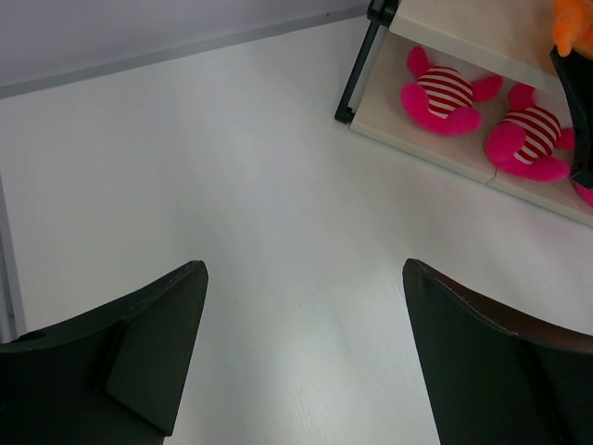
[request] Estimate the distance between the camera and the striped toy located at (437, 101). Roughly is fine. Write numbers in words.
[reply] four hundred ninety-five millimetres
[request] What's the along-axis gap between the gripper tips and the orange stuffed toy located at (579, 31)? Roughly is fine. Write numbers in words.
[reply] two hundred nineteen millimetres
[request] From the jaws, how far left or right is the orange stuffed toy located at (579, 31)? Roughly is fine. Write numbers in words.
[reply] right: two hundred seventeen millimetres
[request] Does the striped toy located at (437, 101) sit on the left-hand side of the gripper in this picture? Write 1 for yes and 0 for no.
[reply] 0
